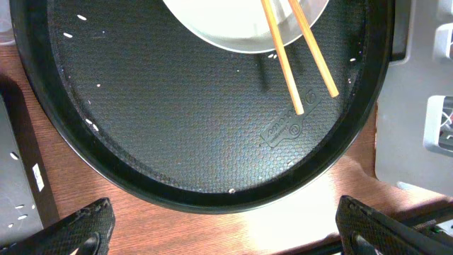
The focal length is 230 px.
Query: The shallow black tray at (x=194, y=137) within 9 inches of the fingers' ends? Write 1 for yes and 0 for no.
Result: 1
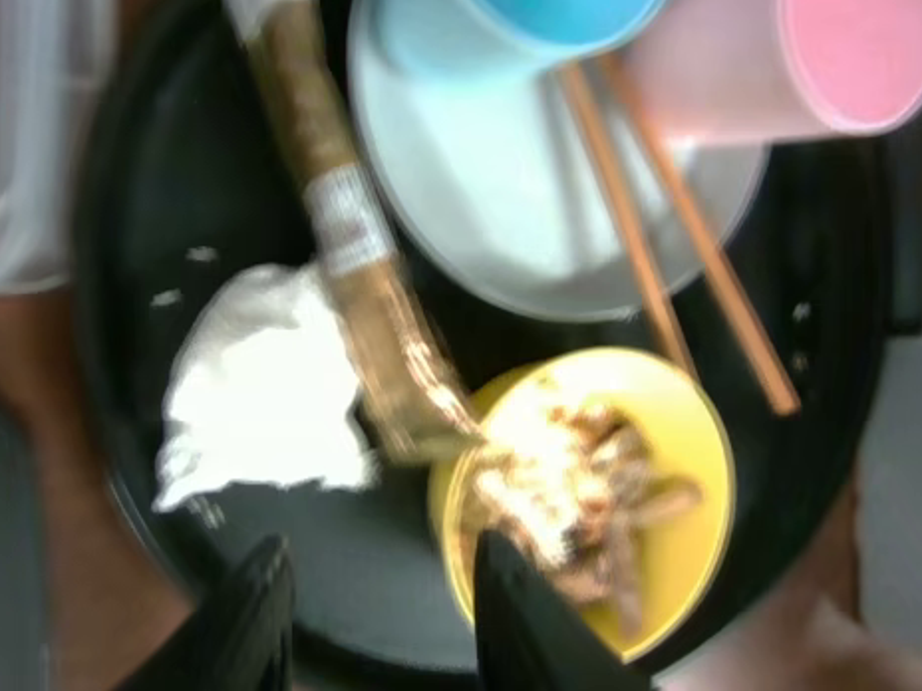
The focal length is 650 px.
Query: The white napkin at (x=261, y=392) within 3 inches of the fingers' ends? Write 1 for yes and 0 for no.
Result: 0
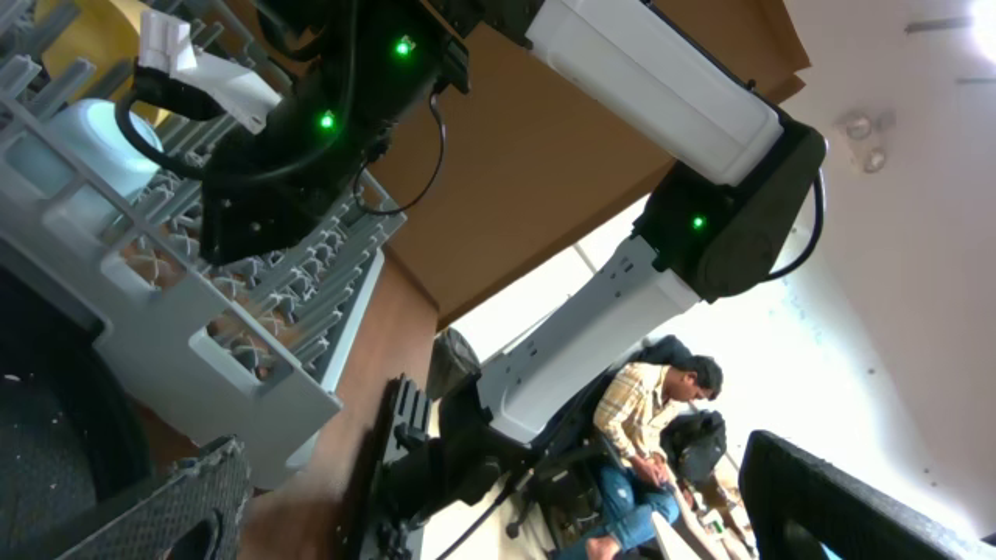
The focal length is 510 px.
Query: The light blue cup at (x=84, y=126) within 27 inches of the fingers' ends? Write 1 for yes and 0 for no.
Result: 1
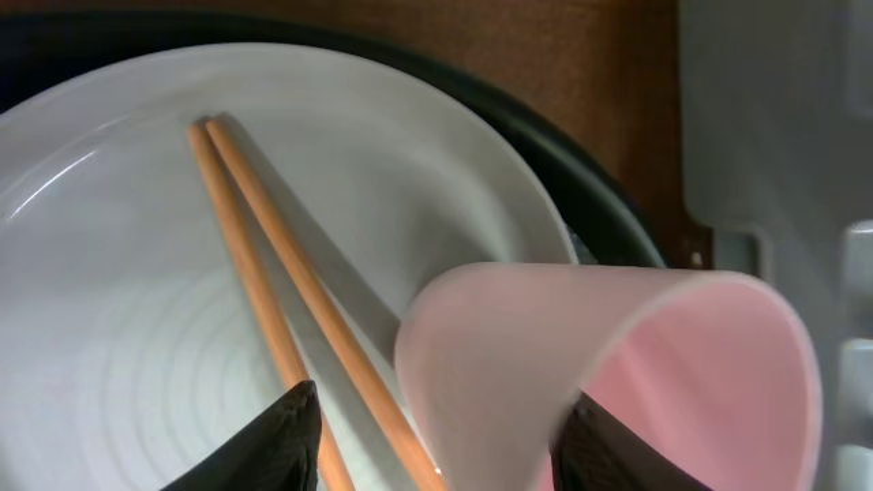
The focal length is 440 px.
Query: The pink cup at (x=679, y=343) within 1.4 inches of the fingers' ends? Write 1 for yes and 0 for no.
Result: 0
